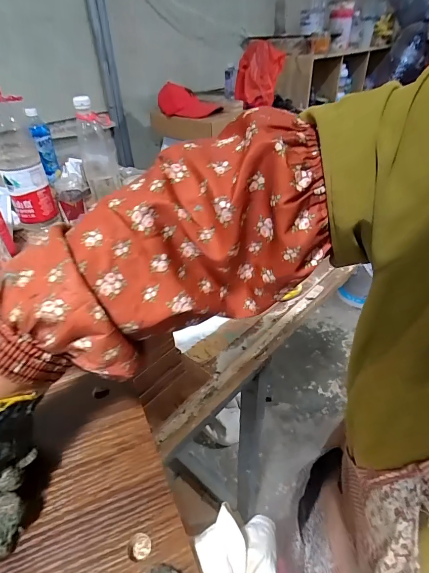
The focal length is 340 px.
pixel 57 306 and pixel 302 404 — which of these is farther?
pixel 302 404

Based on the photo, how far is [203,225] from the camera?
216mm

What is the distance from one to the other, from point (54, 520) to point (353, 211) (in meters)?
0.268

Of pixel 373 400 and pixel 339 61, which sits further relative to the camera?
pixel 339 61

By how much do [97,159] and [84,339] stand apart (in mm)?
1176

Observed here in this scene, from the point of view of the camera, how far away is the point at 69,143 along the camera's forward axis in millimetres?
1257

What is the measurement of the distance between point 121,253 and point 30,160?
0.661 metres

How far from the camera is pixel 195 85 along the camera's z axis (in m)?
2.118

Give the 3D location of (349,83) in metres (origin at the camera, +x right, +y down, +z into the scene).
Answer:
(0.715, -1.071, 1.799)

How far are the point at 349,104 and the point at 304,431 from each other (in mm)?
1330

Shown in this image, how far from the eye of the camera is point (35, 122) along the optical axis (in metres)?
0.993

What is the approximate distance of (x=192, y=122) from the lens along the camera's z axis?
4.194 ft

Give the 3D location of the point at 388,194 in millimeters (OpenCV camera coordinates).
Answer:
(88, -47, 173)

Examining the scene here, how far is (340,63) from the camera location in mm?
1656

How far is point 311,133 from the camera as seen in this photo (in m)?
0.194

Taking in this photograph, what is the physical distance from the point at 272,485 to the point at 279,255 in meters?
1.186

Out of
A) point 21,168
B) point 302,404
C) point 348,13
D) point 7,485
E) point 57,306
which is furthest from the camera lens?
point 348,13

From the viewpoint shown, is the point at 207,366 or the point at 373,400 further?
the point at 207,366

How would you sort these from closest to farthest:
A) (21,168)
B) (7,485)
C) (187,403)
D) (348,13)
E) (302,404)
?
(7,485)
(187,403)
(21,168)
(302,404)
(348,13)

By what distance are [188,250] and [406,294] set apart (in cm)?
13.0

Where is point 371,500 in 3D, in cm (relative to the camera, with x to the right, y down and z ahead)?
(10.4, 14.1, 22.5)

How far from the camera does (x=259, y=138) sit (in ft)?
0.593

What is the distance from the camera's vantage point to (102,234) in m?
0.206
